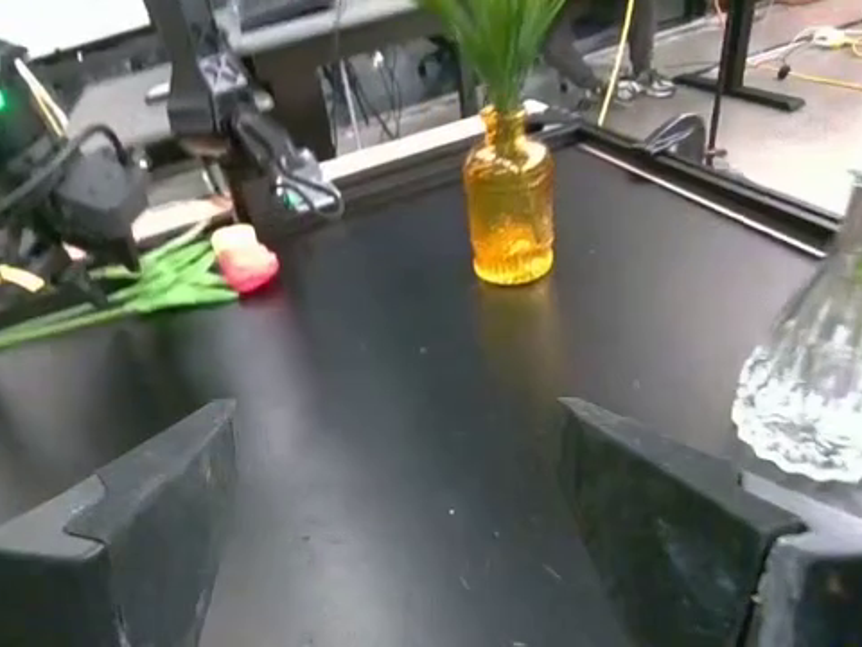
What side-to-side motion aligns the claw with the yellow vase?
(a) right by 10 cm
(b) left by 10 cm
(a)
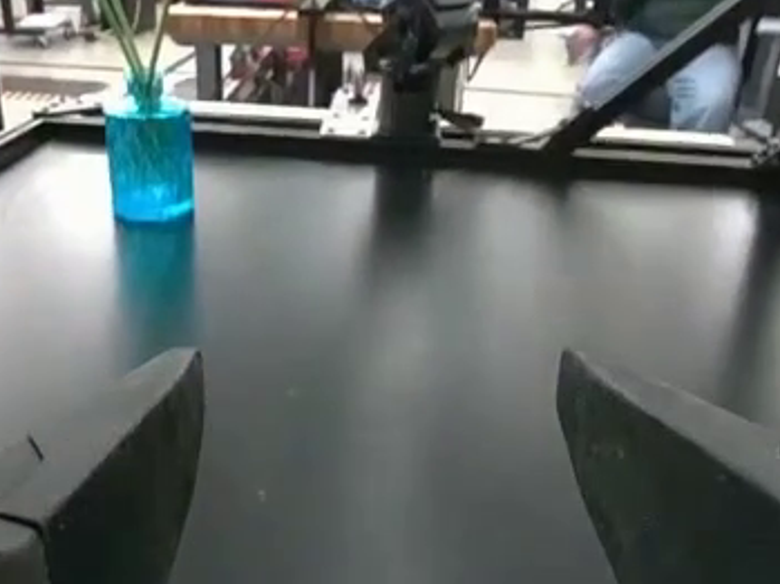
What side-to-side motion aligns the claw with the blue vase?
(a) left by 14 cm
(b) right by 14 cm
(a)
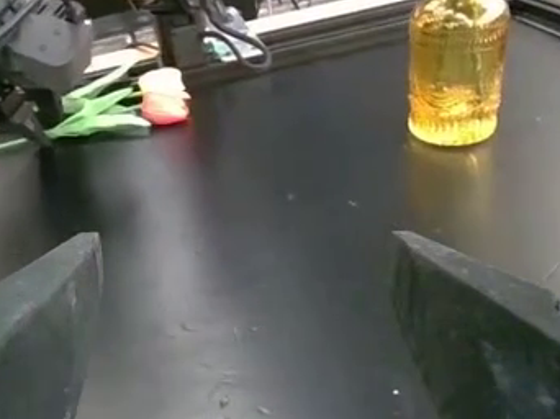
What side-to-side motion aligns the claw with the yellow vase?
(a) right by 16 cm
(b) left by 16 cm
(a)
